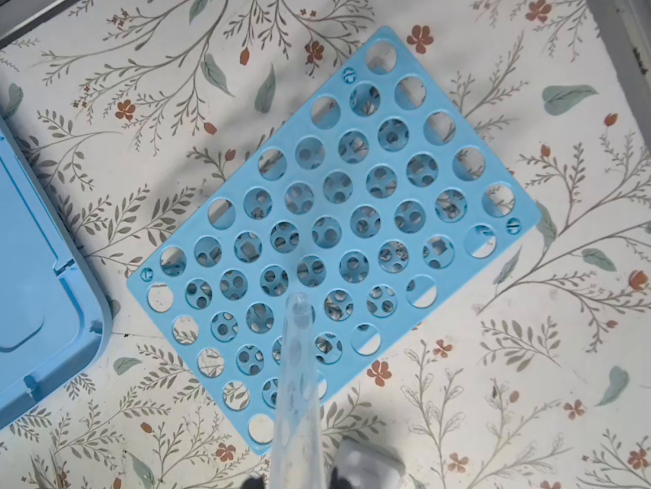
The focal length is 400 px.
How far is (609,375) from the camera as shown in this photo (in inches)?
10.69

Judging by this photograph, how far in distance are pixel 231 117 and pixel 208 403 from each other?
7.74 inches

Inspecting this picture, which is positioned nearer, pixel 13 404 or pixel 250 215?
pixel 250 215

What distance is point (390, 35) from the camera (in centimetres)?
22.4

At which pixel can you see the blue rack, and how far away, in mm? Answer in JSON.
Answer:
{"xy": [366, 185], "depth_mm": 225}

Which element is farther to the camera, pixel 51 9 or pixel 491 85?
pixel 51 9

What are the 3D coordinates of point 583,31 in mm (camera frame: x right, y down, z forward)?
(162, -125, 274)

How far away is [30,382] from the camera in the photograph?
287 millimetres

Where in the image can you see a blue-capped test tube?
(297,394)

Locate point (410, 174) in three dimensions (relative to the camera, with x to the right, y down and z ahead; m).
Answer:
(0.049, -0.038, 0.244)

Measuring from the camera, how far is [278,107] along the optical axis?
285 millimetres

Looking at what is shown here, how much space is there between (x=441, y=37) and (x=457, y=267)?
0.15 m

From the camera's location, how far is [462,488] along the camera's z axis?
0.28 meters

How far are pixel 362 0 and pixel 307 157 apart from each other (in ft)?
0.41

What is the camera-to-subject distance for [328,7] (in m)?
0.28

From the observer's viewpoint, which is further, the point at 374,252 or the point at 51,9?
the point at 51,9

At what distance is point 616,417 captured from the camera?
271 millimetres

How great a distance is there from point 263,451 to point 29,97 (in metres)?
0.29

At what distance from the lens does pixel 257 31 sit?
0.939 ft
